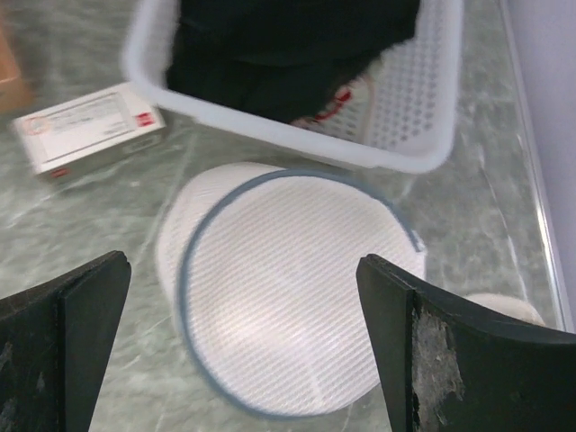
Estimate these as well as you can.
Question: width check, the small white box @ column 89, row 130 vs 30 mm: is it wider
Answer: yes

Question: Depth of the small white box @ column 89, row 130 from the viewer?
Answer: 335 mm

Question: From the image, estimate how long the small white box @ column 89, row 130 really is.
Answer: 113 mm

